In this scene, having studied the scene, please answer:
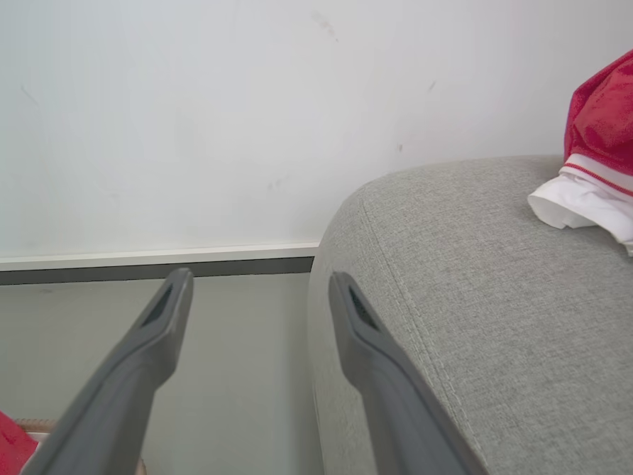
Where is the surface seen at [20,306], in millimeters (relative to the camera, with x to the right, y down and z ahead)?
(-582, 134, 598)

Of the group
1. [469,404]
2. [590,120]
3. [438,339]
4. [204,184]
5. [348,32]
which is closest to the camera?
[469,404]

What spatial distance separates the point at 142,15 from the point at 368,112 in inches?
13.27

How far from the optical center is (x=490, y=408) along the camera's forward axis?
163 mm

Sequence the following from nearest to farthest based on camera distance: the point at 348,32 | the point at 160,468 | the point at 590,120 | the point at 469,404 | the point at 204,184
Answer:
the point at 469,404, the point at 590,120, the point at 160,468, the point at 348,32, the point at 204,184

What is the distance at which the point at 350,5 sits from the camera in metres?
0.464

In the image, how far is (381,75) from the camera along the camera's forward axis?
20.51 inches

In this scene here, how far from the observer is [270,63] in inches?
19.26

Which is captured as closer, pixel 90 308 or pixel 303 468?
pixel 303 468

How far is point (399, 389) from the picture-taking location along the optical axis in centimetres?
7.2

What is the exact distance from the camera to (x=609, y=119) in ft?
0.799

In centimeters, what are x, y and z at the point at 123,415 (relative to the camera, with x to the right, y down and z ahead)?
(-3.8, 3.5, 6.1)

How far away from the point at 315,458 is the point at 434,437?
453mm

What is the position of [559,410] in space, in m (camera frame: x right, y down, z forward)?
(0.102, 0.073, 0.154)

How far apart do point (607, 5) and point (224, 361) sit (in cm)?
73.9

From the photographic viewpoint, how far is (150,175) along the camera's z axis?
1.825 feet

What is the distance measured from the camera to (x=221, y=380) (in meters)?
0.515

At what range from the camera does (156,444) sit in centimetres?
43.0

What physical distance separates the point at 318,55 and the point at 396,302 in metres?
0.394

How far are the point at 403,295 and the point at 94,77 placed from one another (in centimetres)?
50.8

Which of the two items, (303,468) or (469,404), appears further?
(303,468)

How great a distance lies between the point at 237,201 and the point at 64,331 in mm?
395
